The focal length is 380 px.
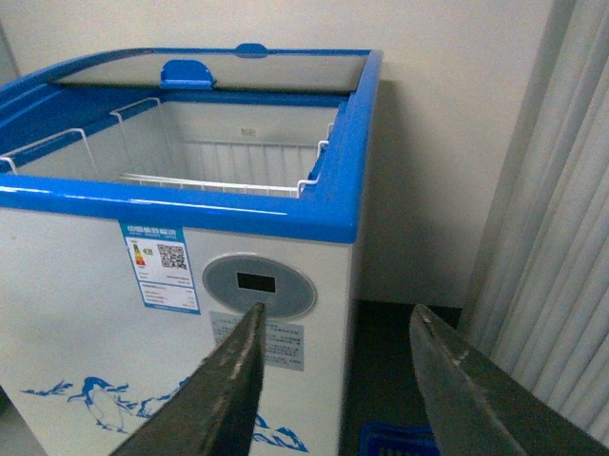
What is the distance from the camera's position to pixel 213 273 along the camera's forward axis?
14.54 inches

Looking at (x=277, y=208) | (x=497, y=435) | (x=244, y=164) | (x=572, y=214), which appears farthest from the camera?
(x=244, y=164)

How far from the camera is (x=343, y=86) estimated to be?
546 mm

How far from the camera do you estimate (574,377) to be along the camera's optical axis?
0.553 meters

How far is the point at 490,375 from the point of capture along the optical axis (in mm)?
71

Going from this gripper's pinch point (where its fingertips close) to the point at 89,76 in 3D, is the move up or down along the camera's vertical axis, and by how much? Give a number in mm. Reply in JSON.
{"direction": "up", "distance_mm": 284}

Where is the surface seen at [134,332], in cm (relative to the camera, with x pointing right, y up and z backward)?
(-20.0, -11.7, -44.3)

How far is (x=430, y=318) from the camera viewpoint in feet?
0.292

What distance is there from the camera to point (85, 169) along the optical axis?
2.151ft

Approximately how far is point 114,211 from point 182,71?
31.4 centimetres

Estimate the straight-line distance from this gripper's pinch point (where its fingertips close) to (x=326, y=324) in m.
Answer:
0.283

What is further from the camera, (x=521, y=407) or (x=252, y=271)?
(x=252, y=271)

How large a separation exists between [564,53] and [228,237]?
59.6 centimetres

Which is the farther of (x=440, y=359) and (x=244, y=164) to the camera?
(x=244, y=164)

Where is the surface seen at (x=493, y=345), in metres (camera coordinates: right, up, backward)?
(0.438, -0.262, -0.874)

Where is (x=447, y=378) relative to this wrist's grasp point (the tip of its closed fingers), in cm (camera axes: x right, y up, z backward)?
(2.1, -0.8, 2.3)

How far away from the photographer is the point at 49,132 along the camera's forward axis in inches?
23.89

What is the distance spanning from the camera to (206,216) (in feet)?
1.094

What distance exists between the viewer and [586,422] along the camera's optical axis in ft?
1.742

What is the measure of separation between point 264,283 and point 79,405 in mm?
414

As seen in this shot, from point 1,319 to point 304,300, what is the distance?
41.1 centimetres

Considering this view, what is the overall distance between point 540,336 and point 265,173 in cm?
64.5

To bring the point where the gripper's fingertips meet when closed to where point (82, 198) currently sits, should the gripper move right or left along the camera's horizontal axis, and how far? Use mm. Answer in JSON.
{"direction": "left", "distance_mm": 218}

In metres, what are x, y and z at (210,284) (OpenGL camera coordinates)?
(-0.094, -0.052, -0.379)

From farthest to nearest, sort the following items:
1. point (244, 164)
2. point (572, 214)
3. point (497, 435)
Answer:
point (244, 164)
point (572, 214)
point (497, 435)

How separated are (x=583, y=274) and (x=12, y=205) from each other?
0.711m

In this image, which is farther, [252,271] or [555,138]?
[555,138]
